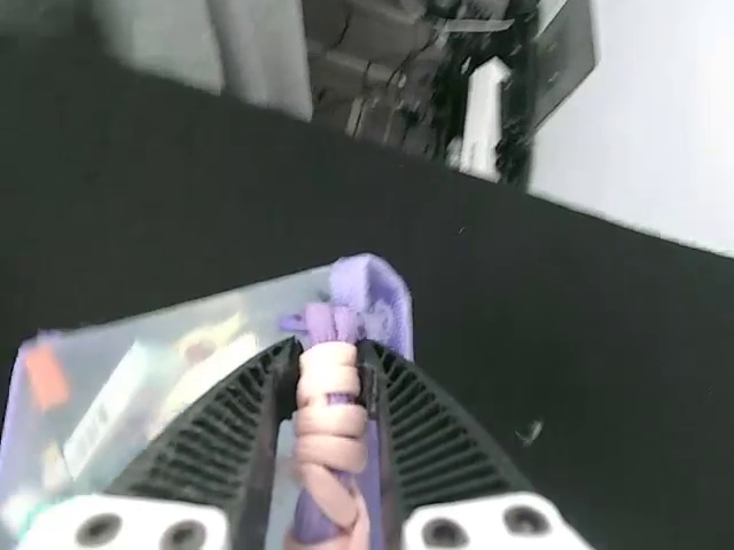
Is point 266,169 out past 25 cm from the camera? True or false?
True.
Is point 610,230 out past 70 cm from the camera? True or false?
False.
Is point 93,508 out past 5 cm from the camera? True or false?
True.
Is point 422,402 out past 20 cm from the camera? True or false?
False.
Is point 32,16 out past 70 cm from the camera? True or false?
False.
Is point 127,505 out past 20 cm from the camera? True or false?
False.
